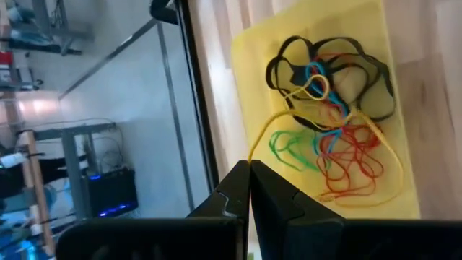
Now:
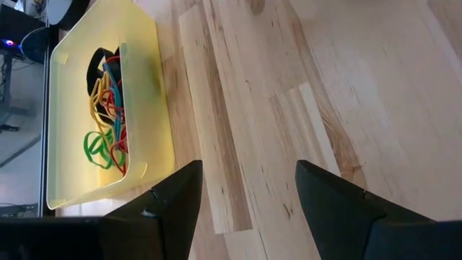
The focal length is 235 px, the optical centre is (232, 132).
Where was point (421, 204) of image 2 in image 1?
out of view
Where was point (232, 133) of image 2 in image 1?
out of view
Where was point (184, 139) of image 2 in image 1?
[438, 169]
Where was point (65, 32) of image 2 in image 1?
out of view
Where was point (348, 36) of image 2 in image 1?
out of view
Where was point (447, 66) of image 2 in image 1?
out of view
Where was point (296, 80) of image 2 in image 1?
out of view
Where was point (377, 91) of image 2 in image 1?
out of view
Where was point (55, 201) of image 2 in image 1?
hidden
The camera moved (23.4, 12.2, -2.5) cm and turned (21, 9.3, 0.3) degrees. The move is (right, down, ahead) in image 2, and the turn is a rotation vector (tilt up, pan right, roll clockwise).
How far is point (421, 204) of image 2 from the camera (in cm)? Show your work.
In image 1: out of view, so can't triangulate
Estimated depth: about 14.7 cm
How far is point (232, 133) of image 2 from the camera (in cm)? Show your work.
In image 1: out of view, so can't triangulate
Estimated depth: about 23.5 cm
